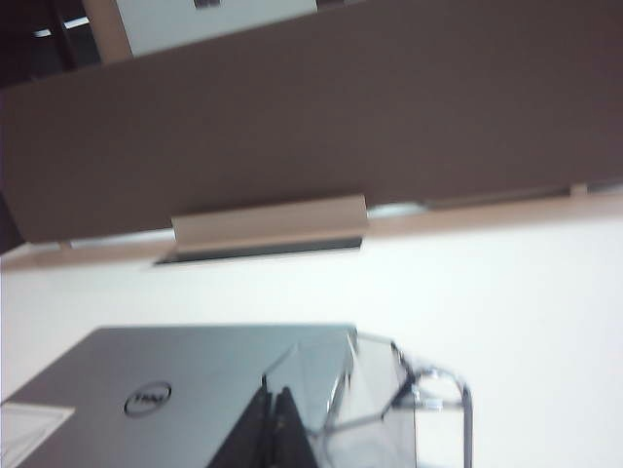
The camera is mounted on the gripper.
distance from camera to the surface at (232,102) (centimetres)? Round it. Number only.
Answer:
73
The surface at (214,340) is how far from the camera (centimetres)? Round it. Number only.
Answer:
45
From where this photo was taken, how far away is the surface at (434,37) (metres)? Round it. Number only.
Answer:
0.62
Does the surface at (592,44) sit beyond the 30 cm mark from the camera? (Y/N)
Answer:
Y
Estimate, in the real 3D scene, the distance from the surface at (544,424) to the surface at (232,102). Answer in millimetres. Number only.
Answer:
620
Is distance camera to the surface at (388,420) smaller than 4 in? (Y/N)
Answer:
N
